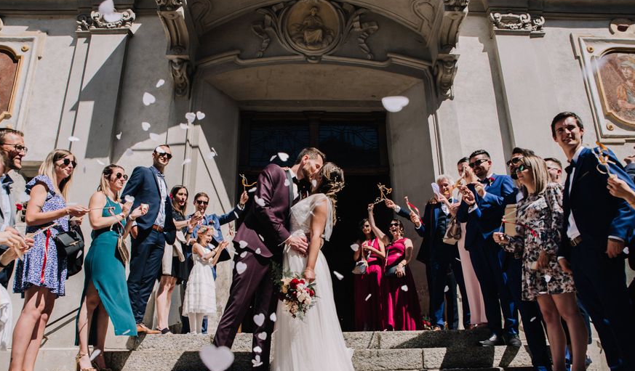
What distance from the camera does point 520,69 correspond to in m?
9.23

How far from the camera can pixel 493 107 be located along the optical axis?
9.11 meters

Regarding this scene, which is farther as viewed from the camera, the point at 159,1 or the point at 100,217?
the point at 159,1

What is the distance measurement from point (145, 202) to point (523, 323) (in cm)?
415

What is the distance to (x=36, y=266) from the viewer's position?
4.23 meters

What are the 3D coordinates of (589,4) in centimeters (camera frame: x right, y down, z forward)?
(544, -362, 1005)

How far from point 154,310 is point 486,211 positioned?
4888 mm

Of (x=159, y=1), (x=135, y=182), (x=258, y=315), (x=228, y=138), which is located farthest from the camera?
(x=228, y=138)

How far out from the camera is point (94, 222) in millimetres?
4719

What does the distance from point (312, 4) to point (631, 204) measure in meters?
7.76

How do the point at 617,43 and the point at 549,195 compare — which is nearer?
the point at 549,195

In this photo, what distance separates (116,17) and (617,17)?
32.0 feet

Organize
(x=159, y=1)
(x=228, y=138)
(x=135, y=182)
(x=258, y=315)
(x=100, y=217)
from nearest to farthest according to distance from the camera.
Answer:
1. (x=258, y=315)
2. (x=100, y=217)
3. (x=135, y=182)
4. (x=159, y=1)
5. (x=228, y=138)

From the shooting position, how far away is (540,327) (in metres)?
4.41

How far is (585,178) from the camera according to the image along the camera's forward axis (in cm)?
368

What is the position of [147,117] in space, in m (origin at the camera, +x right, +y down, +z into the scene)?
(-3.02, -1.21, 8.93)

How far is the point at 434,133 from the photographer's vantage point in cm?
899

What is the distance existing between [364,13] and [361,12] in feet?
0.24

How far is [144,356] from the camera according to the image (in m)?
4.99

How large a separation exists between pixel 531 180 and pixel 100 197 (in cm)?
404

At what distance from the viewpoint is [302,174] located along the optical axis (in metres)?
4.42

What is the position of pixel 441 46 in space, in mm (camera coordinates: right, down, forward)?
(2233, -2506, 9016)
